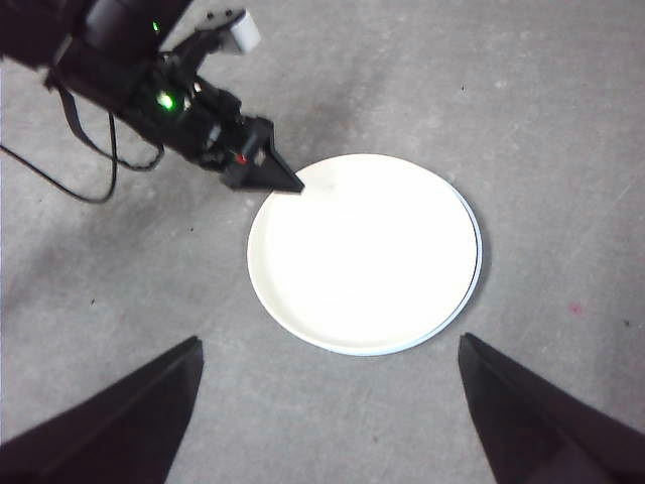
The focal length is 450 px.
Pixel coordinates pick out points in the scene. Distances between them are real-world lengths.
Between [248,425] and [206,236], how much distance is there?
19.7 centimetres

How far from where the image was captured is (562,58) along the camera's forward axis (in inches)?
20.27

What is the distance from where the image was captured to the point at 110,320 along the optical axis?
449 mm

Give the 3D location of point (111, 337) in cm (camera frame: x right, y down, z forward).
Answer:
(-21.1, 9.3, 44.0)

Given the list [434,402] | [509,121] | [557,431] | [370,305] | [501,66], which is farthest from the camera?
[501,66]

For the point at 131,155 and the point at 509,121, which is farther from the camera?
the point at 131,155

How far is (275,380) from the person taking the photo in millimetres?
390

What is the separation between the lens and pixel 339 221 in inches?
17.71

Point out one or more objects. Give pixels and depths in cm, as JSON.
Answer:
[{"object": "white plate", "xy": [364, 253], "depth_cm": 42.8}]

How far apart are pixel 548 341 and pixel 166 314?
1.120 ft

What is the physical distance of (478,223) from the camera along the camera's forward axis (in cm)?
43.2

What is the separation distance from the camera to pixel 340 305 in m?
0.405

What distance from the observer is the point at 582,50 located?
1.692ft

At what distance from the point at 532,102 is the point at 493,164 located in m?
0.095

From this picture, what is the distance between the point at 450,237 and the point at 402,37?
0.308 meters

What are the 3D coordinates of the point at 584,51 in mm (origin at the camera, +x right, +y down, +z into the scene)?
(286, -213, 515)

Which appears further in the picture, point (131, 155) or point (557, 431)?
point (131, 155)

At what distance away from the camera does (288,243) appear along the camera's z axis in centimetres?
44.5
